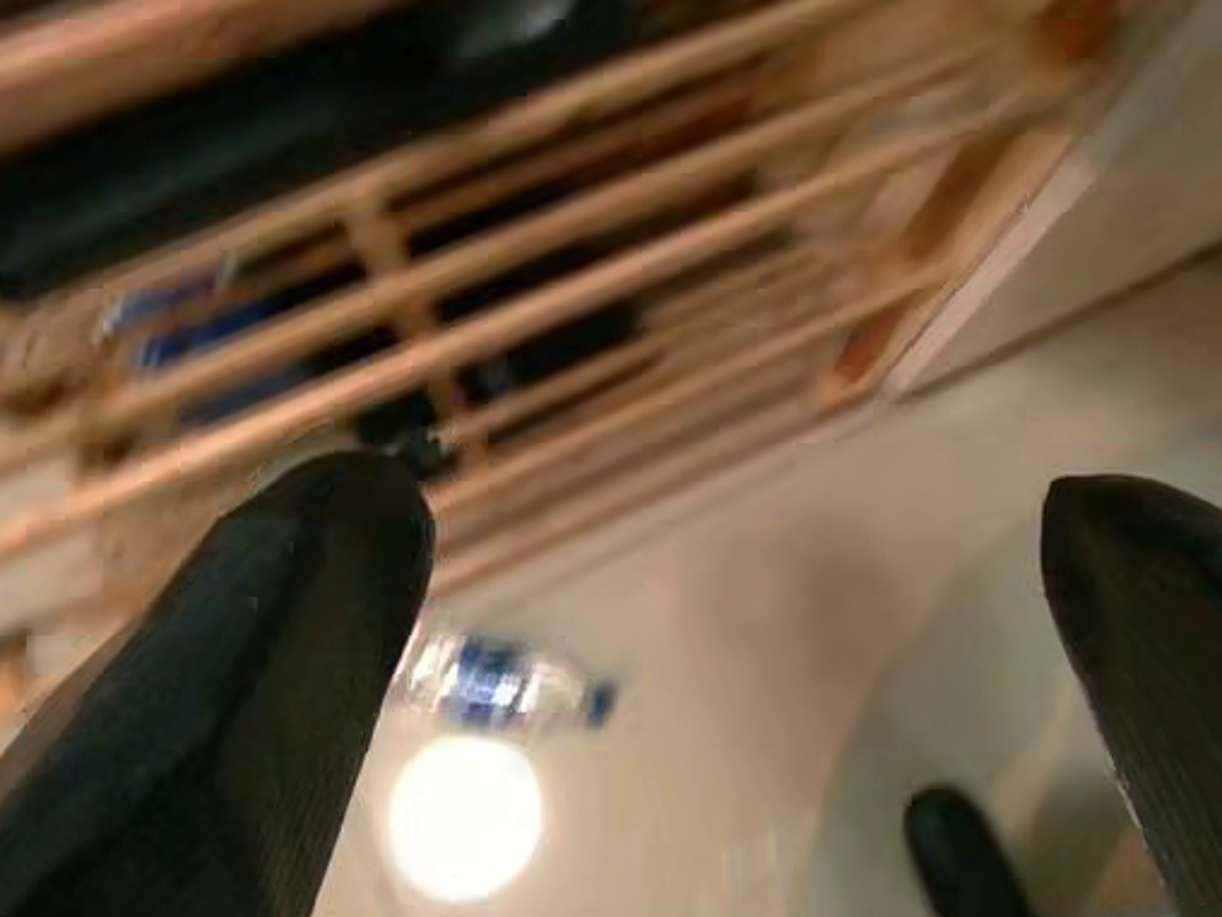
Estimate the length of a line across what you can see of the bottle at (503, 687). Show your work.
Physical span: about 6.5 cm
Edge pixels: (494, 730), (513, 643)
Span in the image = sqrt((513 - 494)^2 + (730 - 643)^2) = 89 px
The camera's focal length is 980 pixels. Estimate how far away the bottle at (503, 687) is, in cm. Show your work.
Depth = focal length * physical span / span in the image = 980 * 6.5 / 89 = 71.6 cm
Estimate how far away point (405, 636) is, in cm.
9.9
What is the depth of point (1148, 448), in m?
0.843
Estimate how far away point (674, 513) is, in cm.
80.0
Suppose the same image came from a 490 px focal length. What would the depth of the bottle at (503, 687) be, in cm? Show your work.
Depth = focal length * physical span / span in the image = 490 * 6.5 / 89 = 35.8 cm
